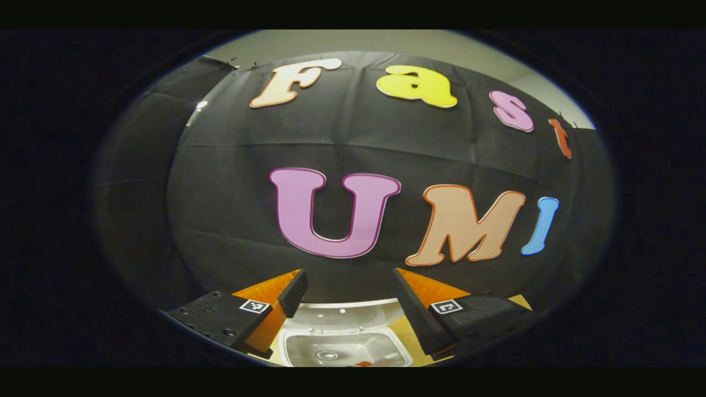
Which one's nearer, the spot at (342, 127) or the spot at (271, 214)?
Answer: The spot at (342, 127).
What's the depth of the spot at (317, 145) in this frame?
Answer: 38.1 centimetres.
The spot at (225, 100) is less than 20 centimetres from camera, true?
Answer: Nope.
